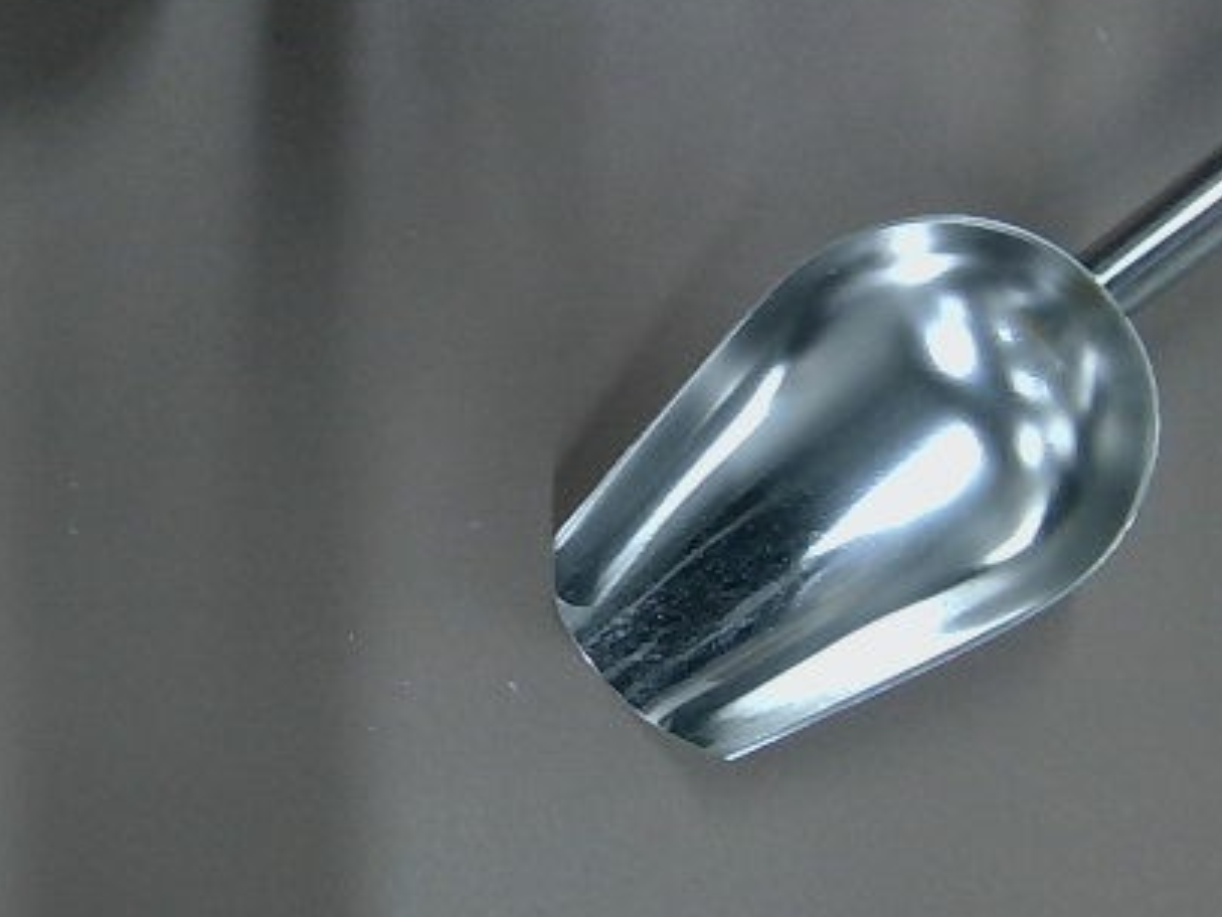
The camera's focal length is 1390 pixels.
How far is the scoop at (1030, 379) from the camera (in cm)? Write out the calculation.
True size ≈ 8.5 cm
Edge pixels: (949, 217), (1116, 551)
Apparent size = √((1116 − 949)² + (551 − 217)²) = 373 px
Depth = focal length × true size / apparent size = 1390 × 8.5 / 373 = 31.7 cm
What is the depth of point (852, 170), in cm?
36.0
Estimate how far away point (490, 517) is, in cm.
36.3
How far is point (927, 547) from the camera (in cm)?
33.2
